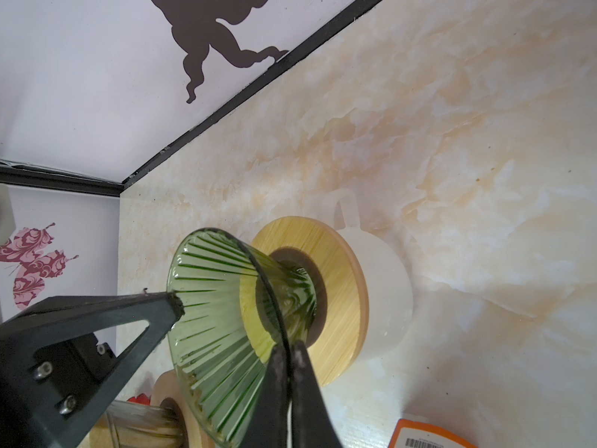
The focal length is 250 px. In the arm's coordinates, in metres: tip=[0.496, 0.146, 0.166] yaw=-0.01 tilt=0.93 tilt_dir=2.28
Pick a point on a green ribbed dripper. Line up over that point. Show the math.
Green ribbed dripper: pixel (225, 335)
Where the gripper would land: (351, 327)
Error right in the picture ≈ -0.072 m
Error up in the picture ≈ -0.010 m
Picture right, in the arm's axes = (cos(yaw), sin(yaw)) = (cos(-0.01), sin(-0.01)) = (1.000, -0.010)
Picture up, in the arm's axes = (-sin(yaw), cos(yaw)) = (0.010, 1.000)
Move = error right · picture right + error up · picture up = -0.072 · (1.000, -0.010) + (-0.010) · (0.010, 1.000) = (-0.072, -0.009) m
Target = tip + move = (0.496, 0.146) + (-0.072, -0.009) = (0.424, 0.137) m
Distance to move = √((-0.072)² + (-0.009)²) = 0.073 m
Lined up before the move (within 0.02 m)? 0.073 ≥ 0.02, so no
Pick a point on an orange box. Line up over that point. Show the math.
Orange box: pixel (414, 434)
Where the gripper would land: (351, 327)
Error right in the picture ≈ 0.004 m
Error up in the picture ≈ -0.082 m
Picture right, in the arm's axes = (cos(yaw), sin(yaw)) = (cos(-0.01), sin(-0.01)) = (1.000, -0.010)
Picture up, in the arm's axes = (-sin(yaw), cos(yaw)) = (0.010, 1.000)
Move = error right · picture right + error up · picture up = 0.004 · (1.000, -0.010) + (-0.082) · (0.010, 1.000) = (0.003, -0.082) m
Target = tip + move = (0.496, 0.146) + (0.003, -0.082) = (0.499, 0.064) m
Distance to move = √(0.003² + (-0.082)²) = 0.082 m
Lined up before the move (within 0.02 m)? 0.082 ≥ 0.02, so no
